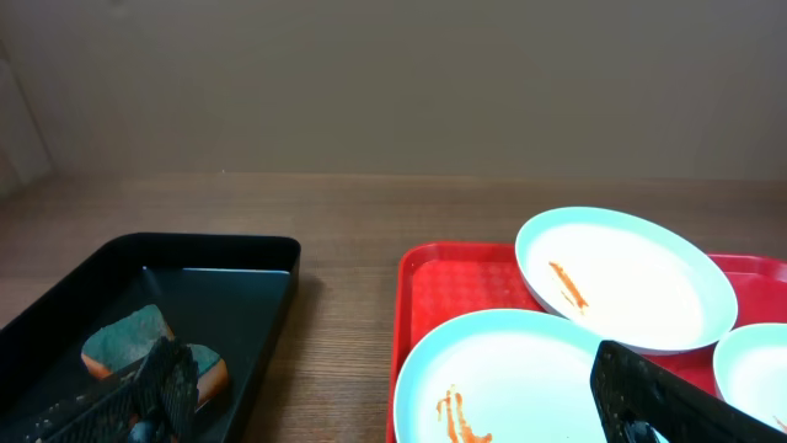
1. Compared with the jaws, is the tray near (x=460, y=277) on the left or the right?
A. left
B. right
B
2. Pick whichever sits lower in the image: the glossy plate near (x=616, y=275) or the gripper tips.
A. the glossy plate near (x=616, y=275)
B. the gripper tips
B
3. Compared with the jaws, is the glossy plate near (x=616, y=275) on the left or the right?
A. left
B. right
B
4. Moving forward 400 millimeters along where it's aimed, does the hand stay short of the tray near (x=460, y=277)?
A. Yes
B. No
B
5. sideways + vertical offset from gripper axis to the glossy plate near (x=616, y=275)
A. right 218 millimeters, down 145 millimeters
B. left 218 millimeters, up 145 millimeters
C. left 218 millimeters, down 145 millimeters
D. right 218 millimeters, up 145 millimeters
A
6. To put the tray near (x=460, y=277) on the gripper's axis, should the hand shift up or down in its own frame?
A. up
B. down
B
